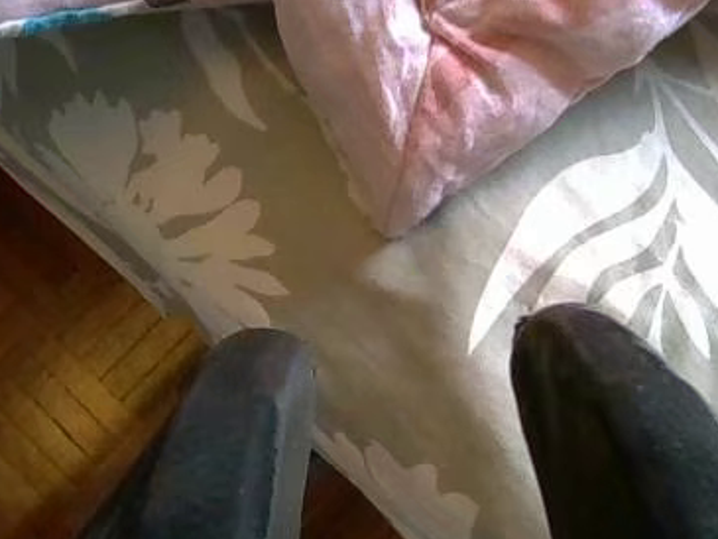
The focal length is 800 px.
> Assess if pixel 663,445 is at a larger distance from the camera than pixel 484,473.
no
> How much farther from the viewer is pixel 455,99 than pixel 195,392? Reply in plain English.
That's about 131 mm.
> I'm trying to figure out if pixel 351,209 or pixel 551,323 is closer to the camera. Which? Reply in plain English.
It looks like pixel 551,323 is nearer.
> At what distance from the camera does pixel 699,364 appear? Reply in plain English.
I'd say 241 mm.
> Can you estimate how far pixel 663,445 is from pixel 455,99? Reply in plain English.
approx 156 mm
